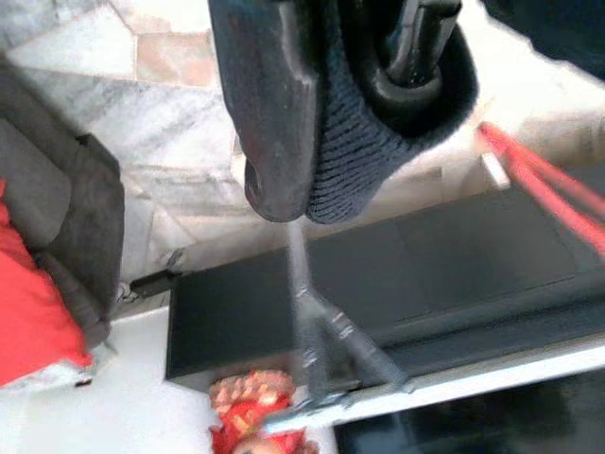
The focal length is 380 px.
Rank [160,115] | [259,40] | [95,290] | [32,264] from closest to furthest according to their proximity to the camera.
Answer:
[259,40], [32,264], [95,290], [160,115]

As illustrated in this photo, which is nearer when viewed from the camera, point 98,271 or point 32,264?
point 32,264

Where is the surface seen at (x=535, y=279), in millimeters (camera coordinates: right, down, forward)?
(565, 116, 908)

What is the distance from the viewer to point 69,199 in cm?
82.3

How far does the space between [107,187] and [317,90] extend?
105.1cm

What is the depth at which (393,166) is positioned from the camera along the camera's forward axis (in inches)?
3.30

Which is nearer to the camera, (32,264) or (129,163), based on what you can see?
(32,264)

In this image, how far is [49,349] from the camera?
65.1 cm

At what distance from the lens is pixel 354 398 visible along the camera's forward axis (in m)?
0.354

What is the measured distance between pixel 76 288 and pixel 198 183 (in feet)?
1.837

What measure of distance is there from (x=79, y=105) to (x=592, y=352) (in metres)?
1.125

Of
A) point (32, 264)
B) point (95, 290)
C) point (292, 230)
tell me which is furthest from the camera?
point (95, 290)

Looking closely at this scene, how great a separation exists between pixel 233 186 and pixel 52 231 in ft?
1.964

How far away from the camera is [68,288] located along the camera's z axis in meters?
0.735

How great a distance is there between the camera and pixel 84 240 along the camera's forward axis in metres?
0.848

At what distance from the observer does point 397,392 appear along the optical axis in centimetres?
34.0

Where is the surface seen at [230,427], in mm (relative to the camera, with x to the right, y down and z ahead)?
(-211, 570, 1088)

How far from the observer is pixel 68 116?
3.218ft

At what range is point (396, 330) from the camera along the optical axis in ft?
3.135

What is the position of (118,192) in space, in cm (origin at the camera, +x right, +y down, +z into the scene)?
(-50.6, -10.8, 103.3)

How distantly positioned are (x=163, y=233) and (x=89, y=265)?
57.3cm

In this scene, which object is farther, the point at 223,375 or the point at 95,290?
the point at 223,375

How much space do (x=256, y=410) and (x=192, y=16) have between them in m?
1.021
